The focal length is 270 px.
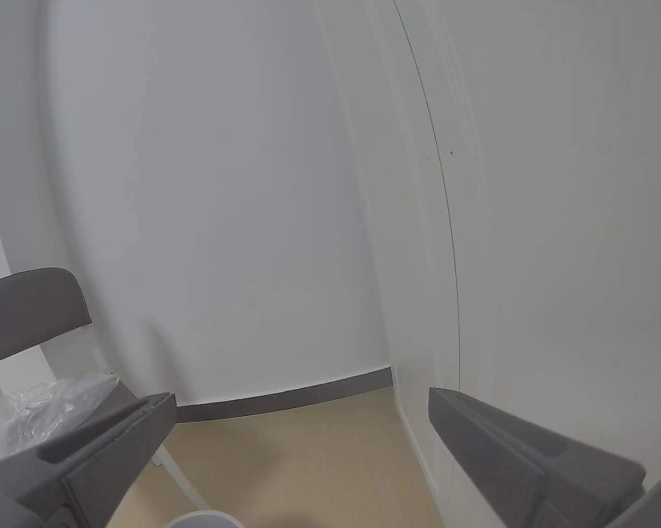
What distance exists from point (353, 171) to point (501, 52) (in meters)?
0.707

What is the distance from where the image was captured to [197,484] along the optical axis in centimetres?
68.0

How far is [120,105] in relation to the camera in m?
0.670

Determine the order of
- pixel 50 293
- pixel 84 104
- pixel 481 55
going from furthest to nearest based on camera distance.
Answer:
pixel 84 104
pixel 50 293
pixel 481 55

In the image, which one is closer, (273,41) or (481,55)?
(481,55)

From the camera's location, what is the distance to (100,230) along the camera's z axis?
0.762 meters

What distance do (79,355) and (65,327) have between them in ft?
0.888

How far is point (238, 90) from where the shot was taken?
0.719 m

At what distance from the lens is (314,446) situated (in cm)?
81.5

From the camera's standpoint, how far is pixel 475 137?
0.192 meters

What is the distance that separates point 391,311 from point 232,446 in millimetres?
776

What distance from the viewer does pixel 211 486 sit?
67.8 cm

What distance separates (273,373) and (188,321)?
365 mm

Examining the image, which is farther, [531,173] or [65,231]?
[65,231]

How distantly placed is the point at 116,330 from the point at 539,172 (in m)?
1.229

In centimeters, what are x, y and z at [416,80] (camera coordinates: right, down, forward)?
(9.1, -18.2, 23.9)

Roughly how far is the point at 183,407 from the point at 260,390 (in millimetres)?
333

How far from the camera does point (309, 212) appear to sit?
841 mm

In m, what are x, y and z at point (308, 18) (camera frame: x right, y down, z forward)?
(-0.050, -0.774, 0.678)

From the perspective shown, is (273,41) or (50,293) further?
(273,41)

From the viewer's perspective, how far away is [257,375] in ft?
3.151

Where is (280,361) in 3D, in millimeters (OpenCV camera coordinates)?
(-177, 356, 956)

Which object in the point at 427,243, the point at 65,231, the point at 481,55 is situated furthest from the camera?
the point at 65,231
